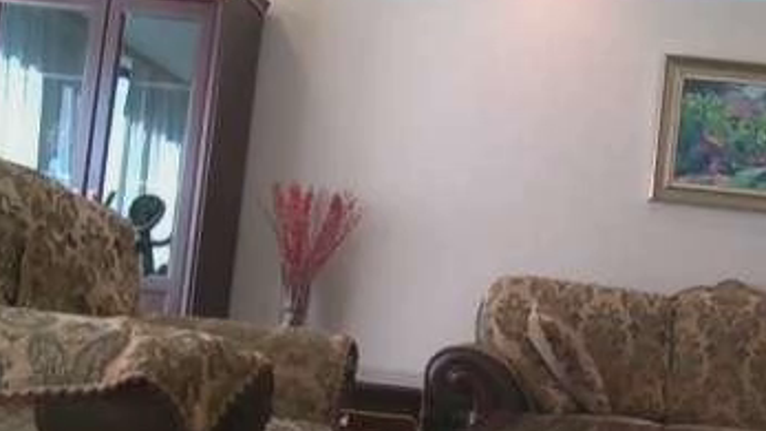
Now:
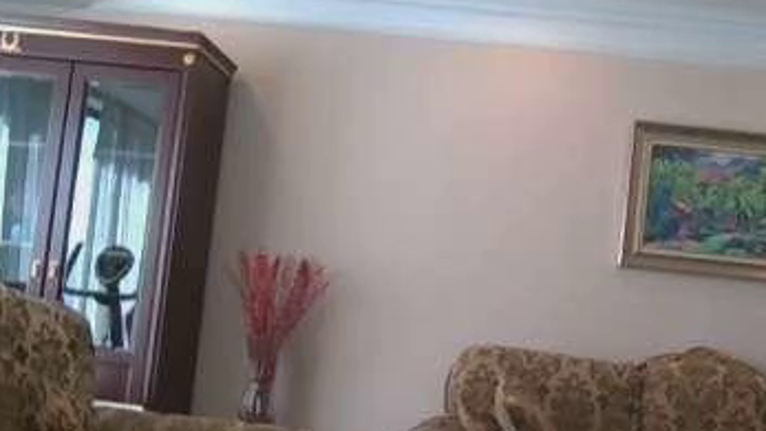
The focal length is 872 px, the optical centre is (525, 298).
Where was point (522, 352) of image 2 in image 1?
[553, 282]
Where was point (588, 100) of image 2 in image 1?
[619, 34]
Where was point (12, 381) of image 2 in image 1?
[63, 261]
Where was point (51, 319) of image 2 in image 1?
[98, 216]
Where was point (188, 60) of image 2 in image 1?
out of view
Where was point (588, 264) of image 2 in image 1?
[619, 197]
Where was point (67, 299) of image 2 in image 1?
hidden
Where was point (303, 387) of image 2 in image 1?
[336, 320]
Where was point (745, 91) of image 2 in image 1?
out of view
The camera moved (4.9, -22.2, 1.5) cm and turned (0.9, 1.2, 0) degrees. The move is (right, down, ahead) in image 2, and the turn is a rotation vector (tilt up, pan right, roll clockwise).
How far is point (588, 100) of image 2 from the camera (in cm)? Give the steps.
Same point in image 1: (619, 34)
Lens distortion: small
Without the rotation = (619, 34) rotated by (-0.9, -1.2, 0) degrees = (600, 49)
Disparity in y = 49 - 100 = -51 px
Pixels from centre = 49 - 298 = -249 px
Depth = (focal length * move down - pixels from centre * move ahead) / disparity = (872 * (-22.2) - (-249) * 1.5) / (-51) = (-19358.4 - (-373.5)) / (-51) = -18984.9 / (-51) = 372.3 cm
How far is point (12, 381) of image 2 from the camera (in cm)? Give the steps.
Same point in image 1: (63, 261)
Lens distortion: small
Without the rotation = (63, 261) rotated by (-0.9, -1.2, 0) degrees = (40, 274)
Disparity in y = 274 - 381 = -107 px
Pixels from centre = 274 - 298 = -24 px
Depth = (focal length * move down - pixels from centre * move ahead) / disparity = (872 * (-22.2) - (-24) * 1.5) / (-107) = (-19358.4 - (-36)) / (-107) = -19322.4 / (-107) = 180.6 cm
